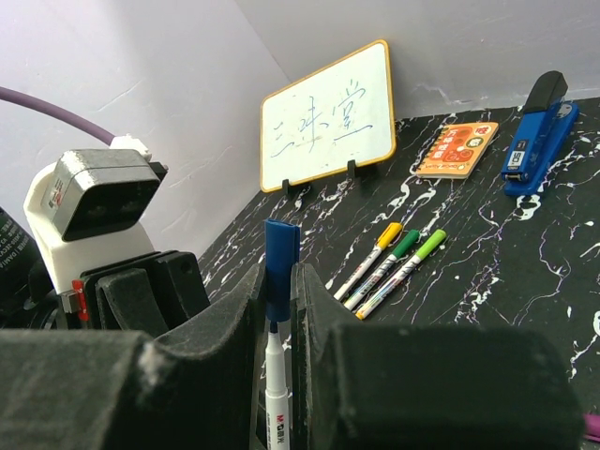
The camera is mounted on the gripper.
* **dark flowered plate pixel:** No dark flowered plate in view
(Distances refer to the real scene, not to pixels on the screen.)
* **point (559, 149)–point (362, 85) distance:** 318 millimetres
